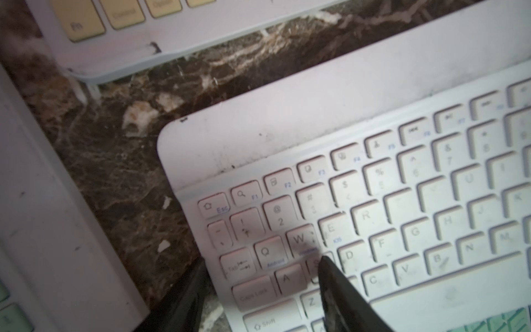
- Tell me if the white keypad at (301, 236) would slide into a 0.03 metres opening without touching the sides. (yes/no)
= yes
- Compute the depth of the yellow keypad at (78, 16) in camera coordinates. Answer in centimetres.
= 7.4
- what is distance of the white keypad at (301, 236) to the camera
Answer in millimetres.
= 90
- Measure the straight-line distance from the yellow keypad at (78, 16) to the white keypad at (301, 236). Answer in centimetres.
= 12.8
